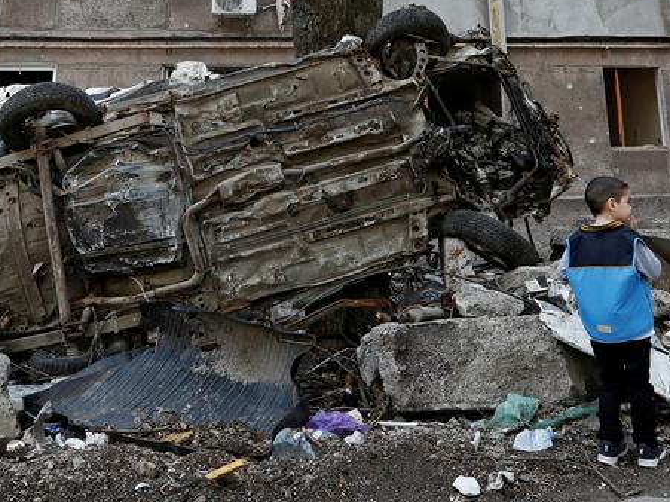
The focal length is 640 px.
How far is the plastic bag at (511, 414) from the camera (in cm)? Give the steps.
Opposite edges: (482, 424), (540, 400)
True size ≈ 31.5 cm
Apparent size = √((540 − 482)² + (424 − 400)²) = 63 px
Depth = focal length × true size ÷ apparent size = 640 × 31.5 ÷ 63 = 320.0 cm
